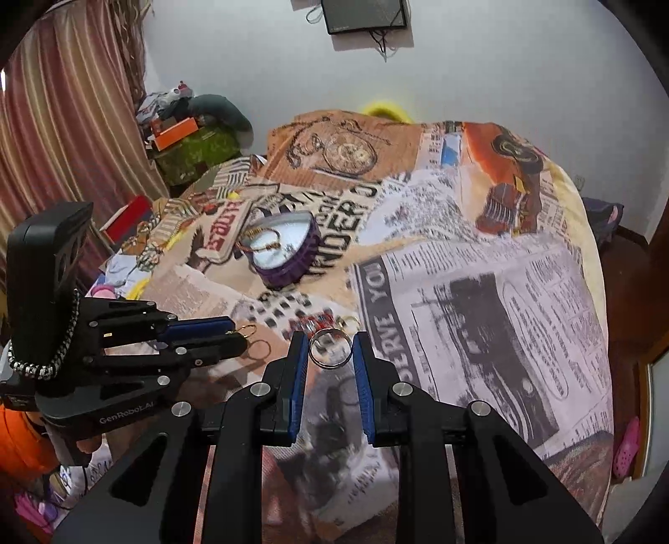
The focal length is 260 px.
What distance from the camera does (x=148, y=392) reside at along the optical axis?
0.094 meters

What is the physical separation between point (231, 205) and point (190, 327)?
12.34 inches

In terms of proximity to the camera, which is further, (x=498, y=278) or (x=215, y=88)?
(x=215, y=88)

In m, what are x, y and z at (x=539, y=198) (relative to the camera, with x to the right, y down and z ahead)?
(0.435, -0.160, 0.373)

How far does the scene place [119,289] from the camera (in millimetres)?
621

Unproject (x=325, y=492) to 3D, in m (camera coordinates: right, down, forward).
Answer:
(0.000, 0.112, 0.100)

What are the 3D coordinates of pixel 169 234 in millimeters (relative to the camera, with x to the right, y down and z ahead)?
(-547, -147, 776)

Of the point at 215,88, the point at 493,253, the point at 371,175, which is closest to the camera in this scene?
the point at 493,253

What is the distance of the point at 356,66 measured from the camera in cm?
101.5

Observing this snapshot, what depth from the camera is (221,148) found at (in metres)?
1.487

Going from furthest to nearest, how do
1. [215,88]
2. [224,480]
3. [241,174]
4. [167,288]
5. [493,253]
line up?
1. [215,88]
2. [241,174]
3. [167,288]
4. [493,253]
5. [224,480]

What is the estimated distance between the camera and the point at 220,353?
0.155 meters

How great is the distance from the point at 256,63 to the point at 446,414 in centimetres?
176.6

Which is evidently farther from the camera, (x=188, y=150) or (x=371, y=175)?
(x=188, y=150)

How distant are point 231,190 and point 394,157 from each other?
2.166ft

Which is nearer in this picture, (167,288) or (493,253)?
(493,253)

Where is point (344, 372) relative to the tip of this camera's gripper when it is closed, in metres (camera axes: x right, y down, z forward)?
(0.012, 0.030, 0.043)

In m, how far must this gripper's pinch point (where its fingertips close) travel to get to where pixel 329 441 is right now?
0.062

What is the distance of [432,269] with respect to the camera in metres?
0.226

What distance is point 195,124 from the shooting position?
1.206m

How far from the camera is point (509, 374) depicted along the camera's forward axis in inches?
6.14

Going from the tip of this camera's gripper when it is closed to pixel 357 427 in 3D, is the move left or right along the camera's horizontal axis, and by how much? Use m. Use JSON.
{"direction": "right", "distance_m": 0.018}

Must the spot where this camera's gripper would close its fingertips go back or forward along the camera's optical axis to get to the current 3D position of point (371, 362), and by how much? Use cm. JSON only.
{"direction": "back", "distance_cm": 3.5}

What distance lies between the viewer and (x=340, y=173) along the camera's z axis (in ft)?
1.803

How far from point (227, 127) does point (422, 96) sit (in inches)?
49.25

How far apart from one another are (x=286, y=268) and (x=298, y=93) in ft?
4.711

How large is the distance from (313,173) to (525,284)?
1.566 ft
